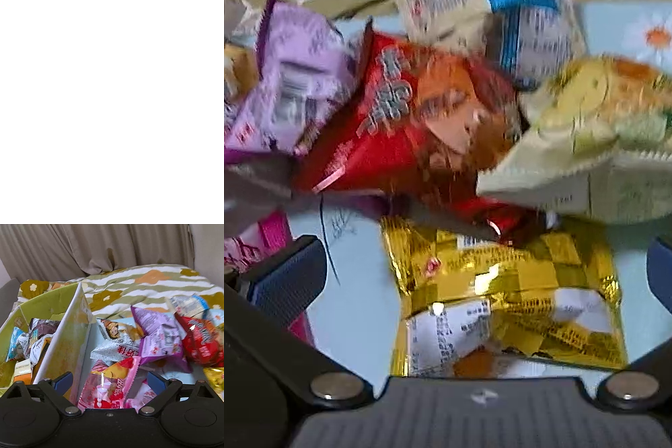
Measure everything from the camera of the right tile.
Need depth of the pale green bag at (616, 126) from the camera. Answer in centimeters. 18.9 cm.
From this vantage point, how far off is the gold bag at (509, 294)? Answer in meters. 0.199 m.
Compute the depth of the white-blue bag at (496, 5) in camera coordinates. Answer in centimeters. 25.0 cm.
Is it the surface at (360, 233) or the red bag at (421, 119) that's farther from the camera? The surface at (360, 233).
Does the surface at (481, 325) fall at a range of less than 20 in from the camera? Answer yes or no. Yes.
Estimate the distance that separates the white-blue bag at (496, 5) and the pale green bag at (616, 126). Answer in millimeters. 109 mm.
